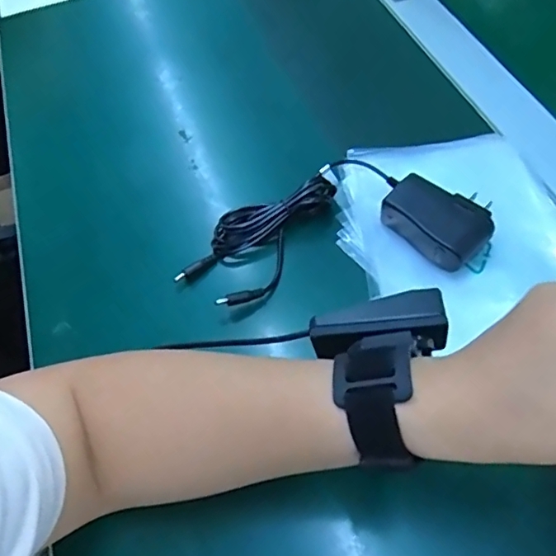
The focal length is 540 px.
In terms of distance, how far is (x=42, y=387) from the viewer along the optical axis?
0.279 m

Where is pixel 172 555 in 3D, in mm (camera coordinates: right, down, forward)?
(-62, 163, 320)

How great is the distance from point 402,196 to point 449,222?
0.124ft

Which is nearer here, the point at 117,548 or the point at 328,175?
the point at 117,548

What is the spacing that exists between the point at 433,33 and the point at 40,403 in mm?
518

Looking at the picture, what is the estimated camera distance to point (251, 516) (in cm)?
33.7

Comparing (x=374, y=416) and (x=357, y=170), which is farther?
(x=357, y=170)

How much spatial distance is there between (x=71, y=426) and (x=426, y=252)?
0.825 ft

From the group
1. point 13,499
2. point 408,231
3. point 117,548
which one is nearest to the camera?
point 13,499

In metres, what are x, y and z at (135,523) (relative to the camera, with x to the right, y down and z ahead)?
(-0.083, 0.143, 0.317)

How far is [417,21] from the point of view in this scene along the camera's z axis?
1.877 feet

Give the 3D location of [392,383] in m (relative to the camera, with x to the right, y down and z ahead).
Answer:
(0.049, 0.045, 0.233)

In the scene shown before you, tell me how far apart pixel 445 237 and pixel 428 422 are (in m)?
0.175

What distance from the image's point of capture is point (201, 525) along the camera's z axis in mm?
327

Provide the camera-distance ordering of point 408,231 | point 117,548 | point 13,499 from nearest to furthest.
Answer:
1. point 13,499
2. point 117,548
3. point 408,231

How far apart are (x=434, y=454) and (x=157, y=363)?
14.2 centimetres

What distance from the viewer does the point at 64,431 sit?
10.51 inches

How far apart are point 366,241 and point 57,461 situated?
259mm

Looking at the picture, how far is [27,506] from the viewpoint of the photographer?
0.718 ft

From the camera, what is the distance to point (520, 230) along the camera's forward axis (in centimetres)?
39.9

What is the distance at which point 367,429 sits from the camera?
0.767 ft

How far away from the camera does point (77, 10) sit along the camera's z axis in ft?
2.034

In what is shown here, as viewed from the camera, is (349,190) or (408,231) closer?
(408,231)
